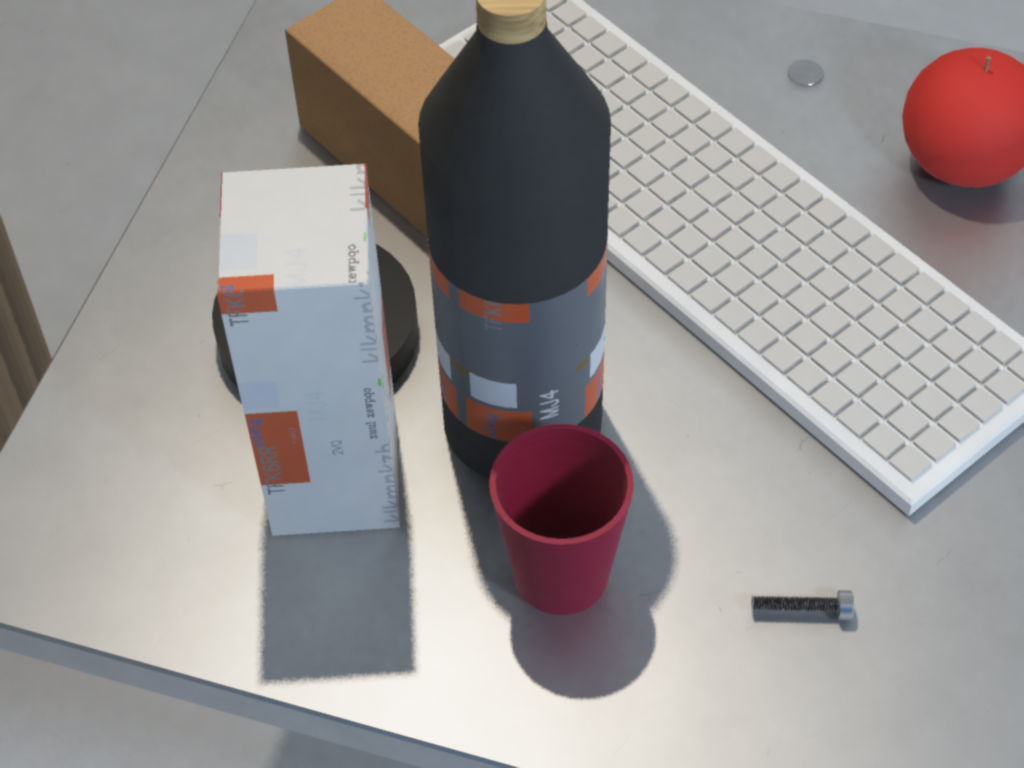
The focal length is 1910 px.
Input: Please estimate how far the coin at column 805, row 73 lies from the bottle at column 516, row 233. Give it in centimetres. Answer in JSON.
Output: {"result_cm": 41.0}
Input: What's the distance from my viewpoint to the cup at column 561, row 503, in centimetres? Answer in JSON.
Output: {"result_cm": 98.7}
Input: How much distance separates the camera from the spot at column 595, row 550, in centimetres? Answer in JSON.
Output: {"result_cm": 92.1}
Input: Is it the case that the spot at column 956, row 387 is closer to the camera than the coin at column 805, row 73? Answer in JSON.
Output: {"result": true}
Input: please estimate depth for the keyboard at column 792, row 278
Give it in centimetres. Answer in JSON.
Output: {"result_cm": 108.9}
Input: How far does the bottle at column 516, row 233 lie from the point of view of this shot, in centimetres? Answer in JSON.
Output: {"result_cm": 86.3}
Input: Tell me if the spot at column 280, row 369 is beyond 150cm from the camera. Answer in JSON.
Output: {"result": false}
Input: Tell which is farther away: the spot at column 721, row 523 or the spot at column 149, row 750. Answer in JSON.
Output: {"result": "spot at column 149, row 750"}
